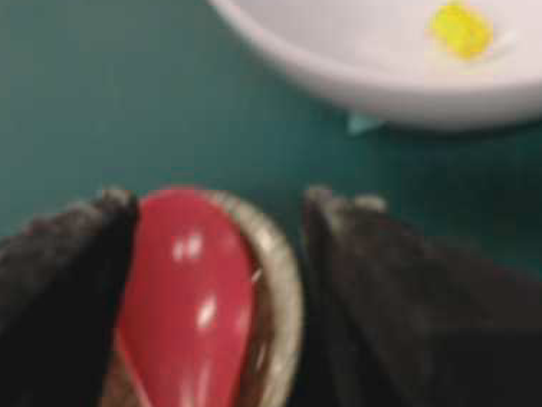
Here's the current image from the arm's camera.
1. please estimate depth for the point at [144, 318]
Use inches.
9.6 in
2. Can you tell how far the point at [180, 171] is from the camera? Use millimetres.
307 mm
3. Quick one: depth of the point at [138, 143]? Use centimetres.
31.7 cm
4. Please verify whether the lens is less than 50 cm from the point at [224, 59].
yes
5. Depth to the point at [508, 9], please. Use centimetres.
31.3 cm
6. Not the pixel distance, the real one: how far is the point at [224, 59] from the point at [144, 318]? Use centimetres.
12.3 cm
